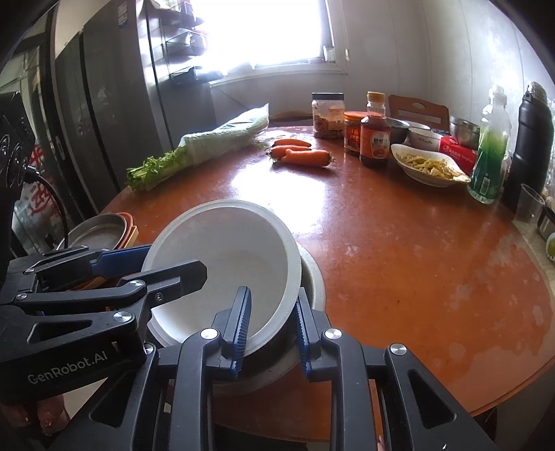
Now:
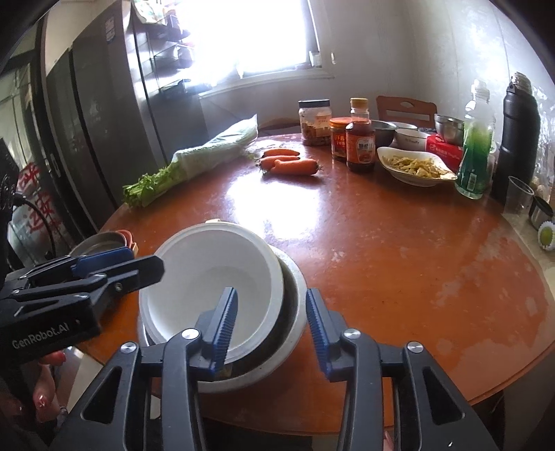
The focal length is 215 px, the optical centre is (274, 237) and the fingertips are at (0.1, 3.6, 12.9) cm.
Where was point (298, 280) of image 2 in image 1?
[313, 273]
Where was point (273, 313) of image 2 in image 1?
[285, 309]
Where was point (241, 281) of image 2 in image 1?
[254, 268]
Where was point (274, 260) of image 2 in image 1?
[294, 245]
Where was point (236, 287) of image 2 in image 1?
[250, 282]
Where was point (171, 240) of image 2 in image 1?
[177, 221]
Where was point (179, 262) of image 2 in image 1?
[186, 246]
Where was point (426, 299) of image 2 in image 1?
[439, 301]
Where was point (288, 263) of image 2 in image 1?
[302, 254]
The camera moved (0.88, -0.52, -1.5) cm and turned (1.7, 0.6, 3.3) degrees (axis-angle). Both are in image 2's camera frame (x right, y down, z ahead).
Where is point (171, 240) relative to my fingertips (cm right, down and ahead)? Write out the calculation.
Same point in image 1: (177, 221)
Lens distortion: small
Without the rotation = (177, 221) rotated by (-1.7, -0.6, -3.3) degrees = (174, 233)
Disparity in y = 233 - 240 = -7 px, too small to triangulate
Estimated depth ≈ 16.2 cm
Right of the camera ≈ -8.4 cm
Down from the camera ≈ 0.2 cm
Offset = (right, down, depth) - fingertips = (-8.4, 0.2, 16.2) - (0.1, 3.6, 12.9) = (-8.5, -3.4, 3.3) cm
If I closed now, would that point be between the fingertips? no
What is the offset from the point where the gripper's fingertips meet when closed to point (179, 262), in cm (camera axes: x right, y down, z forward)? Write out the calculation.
Same point in image 1: (186, 246)
Lens distortion: small
Without the rotation = (186, 246) rotated by (-1.7, -0.6, -3.3) degrees = (184, 258)
Disparity in x = 184 - 179 = 5 px, too small to triangulate
Estimated depth ≈ 16.4 cm
Right of the camera ≈ -7.8 cm
Down from the camera ≈ 2.1 cm
Offset = (right, down, depth) - fingertips = (-7.8, 2.1, 16.4) - (0.1, 3.6, 12.9) = (-7.9, -1.5, 3.5) cm
If I closed now, would that point be between the fingertips? no
